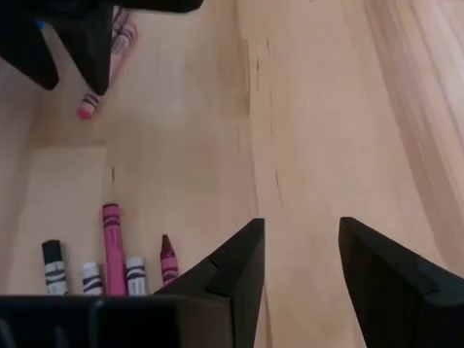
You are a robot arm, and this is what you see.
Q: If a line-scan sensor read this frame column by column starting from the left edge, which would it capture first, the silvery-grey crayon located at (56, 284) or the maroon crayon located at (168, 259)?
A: The silvery-grey crayon.
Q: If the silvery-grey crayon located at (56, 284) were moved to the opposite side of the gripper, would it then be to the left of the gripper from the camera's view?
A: No.
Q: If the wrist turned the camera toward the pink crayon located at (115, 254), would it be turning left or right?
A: Left.
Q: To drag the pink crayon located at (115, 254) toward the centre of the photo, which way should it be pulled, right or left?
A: Right.
